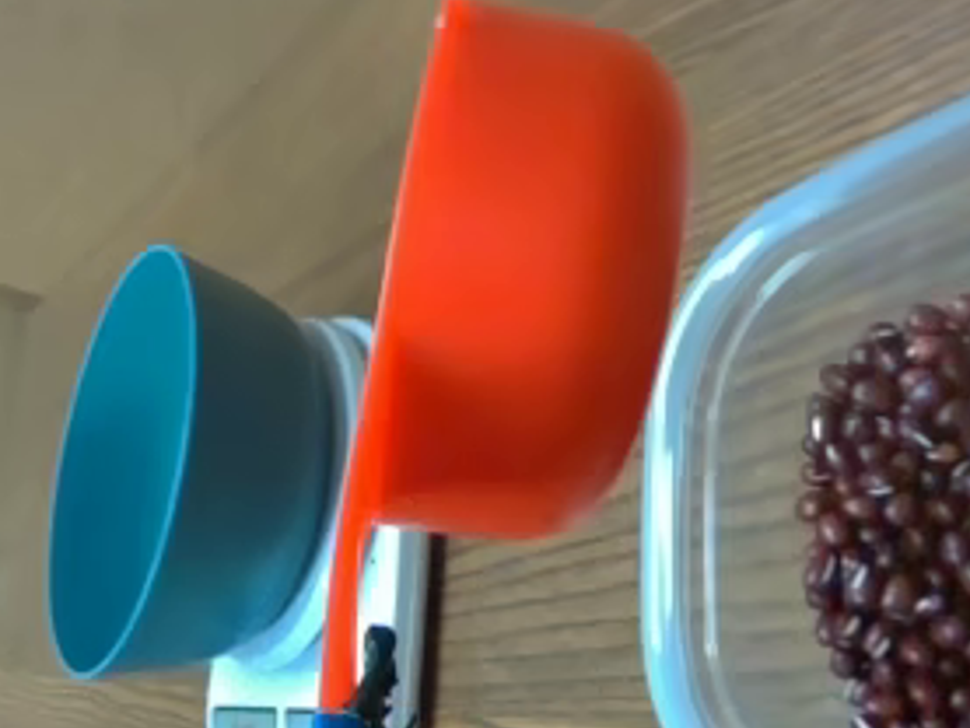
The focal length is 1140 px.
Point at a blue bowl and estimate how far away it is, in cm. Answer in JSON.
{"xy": [197, 449], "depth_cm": 36.4}
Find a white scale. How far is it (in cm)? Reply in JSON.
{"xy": [267, 673], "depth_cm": 46.1}
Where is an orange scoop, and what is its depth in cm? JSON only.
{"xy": [537, 204], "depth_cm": 11.3}
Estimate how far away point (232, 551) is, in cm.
38.1
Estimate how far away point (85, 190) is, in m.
0.91
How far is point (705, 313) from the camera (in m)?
0.21
